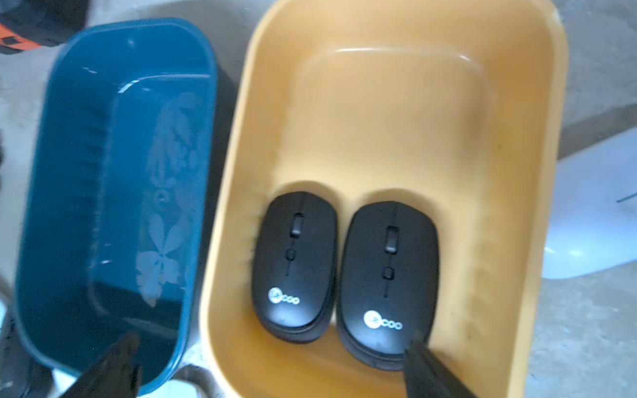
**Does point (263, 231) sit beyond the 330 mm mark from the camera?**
no

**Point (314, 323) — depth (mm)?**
approximately 219 mm

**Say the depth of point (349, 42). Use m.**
approximately 0.243 m

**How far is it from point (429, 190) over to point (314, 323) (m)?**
approximately 0.113 m

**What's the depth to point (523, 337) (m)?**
approximately 0.167 m

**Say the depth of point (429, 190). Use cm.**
approximately 23.5 cm

